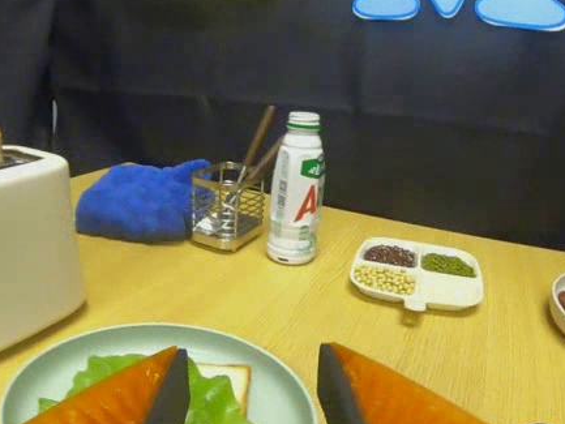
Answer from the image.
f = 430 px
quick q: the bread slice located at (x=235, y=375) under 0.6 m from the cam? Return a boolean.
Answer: True
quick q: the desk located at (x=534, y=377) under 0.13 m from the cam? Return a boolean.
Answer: False
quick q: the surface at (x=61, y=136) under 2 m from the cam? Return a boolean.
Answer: True
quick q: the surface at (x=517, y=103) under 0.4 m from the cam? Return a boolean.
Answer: False
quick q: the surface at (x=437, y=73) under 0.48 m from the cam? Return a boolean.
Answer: False
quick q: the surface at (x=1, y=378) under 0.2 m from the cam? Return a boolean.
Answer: False
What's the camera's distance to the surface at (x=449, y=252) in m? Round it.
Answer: 0.54
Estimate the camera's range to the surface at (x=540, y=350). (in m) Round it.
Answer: 0.35
